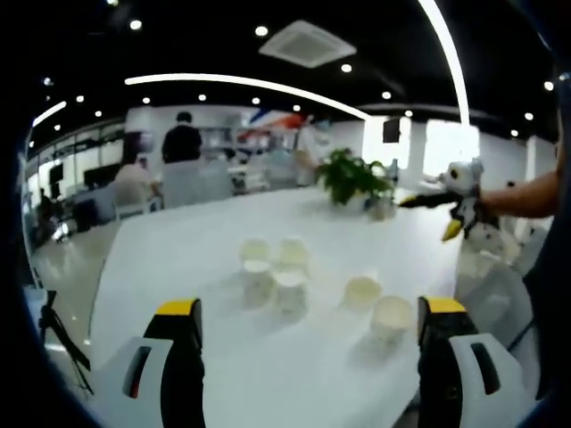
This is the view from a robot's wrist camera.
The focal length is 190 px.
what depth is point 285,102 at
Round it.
207 inches.
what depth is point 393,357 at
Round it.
9 inches.
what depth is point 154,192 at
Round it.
72 inches.
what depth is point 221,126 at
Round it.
170 inches.
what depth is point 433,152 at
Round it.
162 inches.
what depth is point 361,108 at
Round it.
186 inches.
